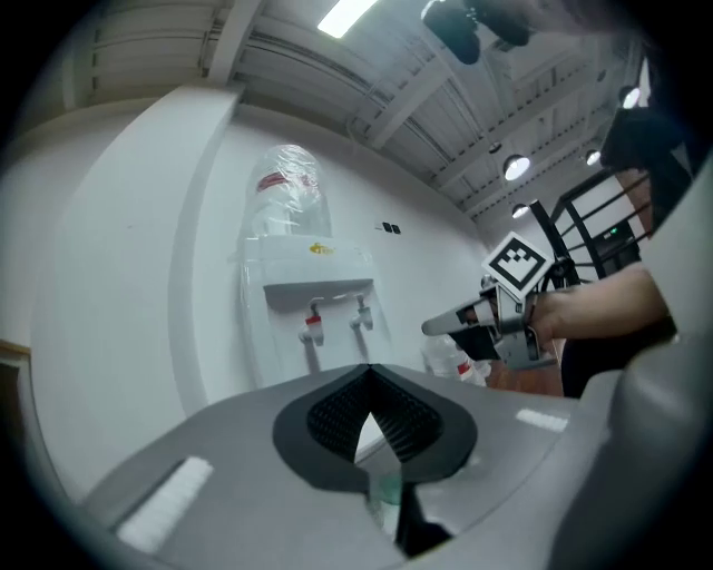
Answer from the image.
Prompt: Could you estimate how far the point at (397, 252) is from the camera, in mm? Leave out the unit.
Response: 1372

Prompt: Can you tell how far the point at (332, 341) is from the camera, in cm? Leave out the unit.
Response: 31.8

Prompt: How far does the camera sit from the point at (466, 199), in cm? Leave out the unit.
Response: 442.9

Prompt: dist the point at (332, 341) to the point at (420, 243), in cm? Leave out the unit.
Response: 166.7

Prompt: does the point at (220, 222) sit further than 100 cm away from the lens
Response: no

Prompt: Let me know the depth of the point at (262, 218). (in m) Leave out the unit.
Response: 0.375

